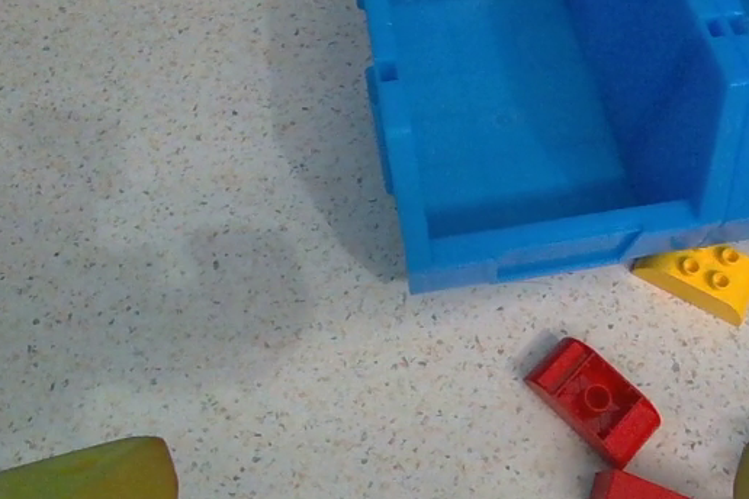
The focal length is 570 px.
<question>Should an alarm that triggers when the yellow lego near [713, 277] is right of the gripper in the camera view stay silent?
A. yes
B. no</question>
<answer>B</answer>
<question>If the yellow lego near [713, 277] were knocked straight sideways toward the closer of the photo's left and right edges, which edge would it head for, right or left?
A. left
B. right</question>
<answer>B</answer>
